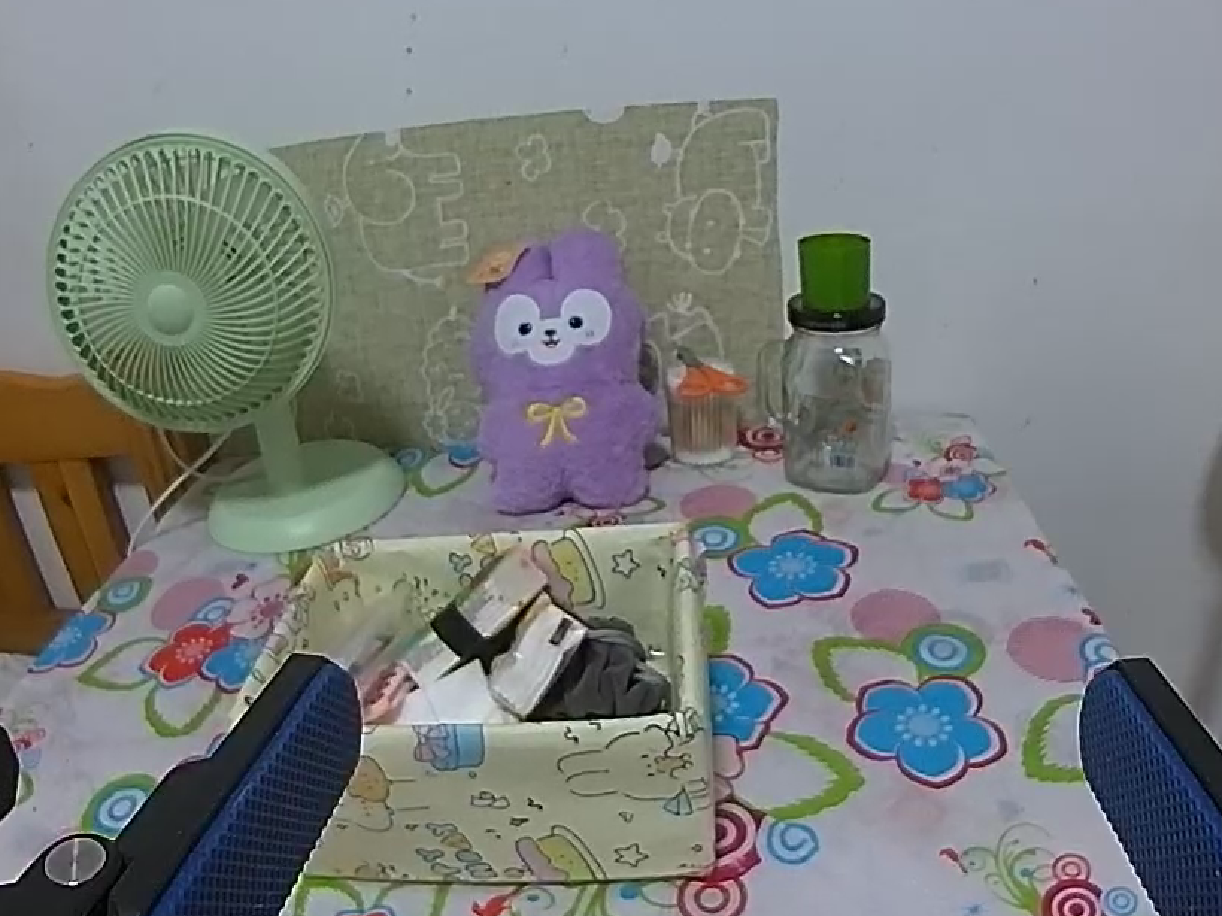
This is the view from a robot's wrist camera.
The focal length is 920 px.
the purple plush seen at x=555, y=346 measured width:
12.2 centimeters
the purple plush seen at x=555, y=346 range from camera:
67.8 centimeters
